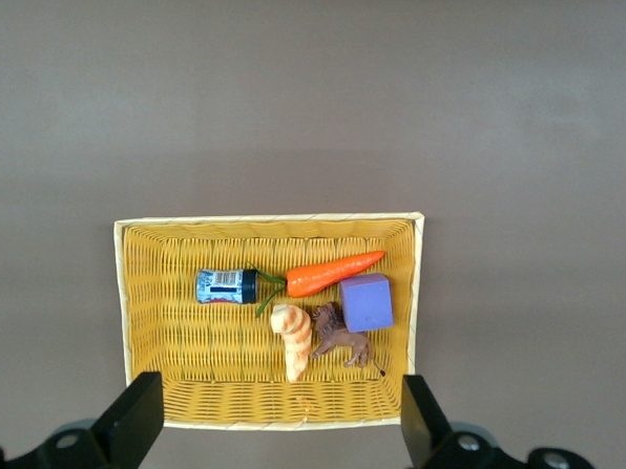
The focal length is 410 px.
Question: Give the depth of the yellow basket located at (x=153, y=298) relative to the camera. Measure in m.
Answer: 0.572 metres.

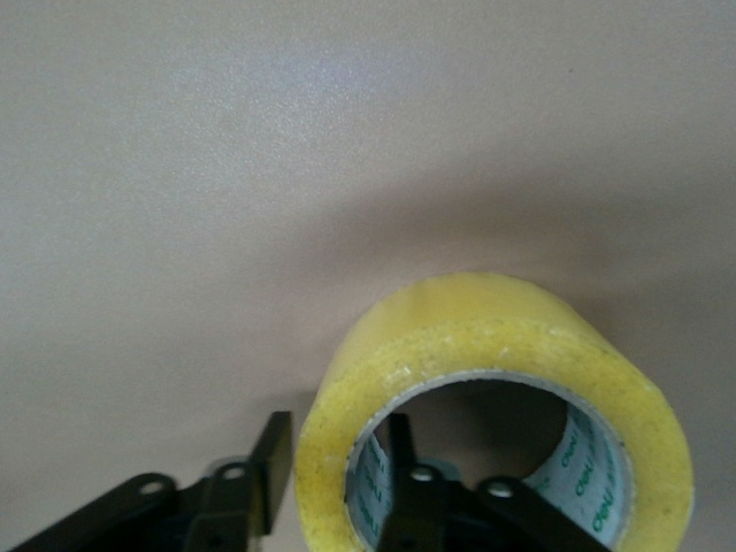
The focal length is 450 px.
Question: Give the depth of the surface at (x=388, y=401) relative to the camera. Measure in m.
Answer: 0.121 metres.

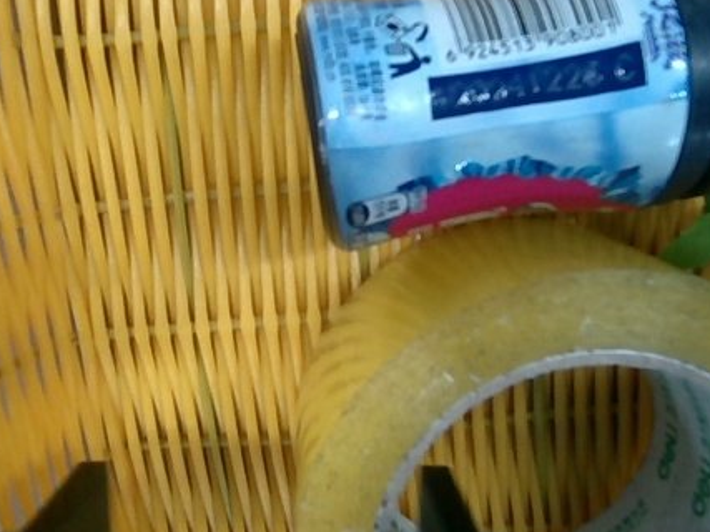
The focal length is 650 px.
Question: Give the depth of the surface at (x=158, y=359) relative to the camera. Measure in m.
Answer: 0.166 metres.

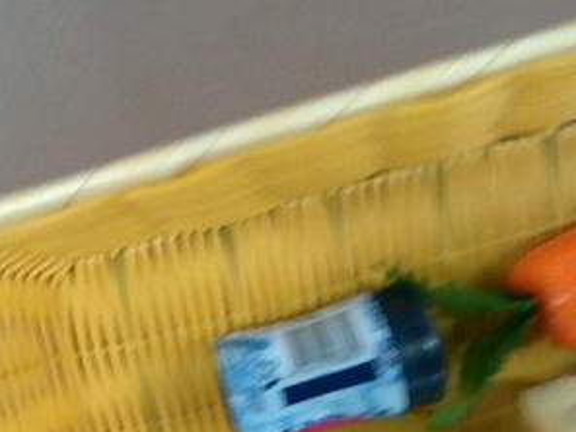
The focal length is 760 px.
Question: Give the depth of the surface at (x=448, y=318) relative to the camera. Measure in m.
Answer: 0.304 metres.

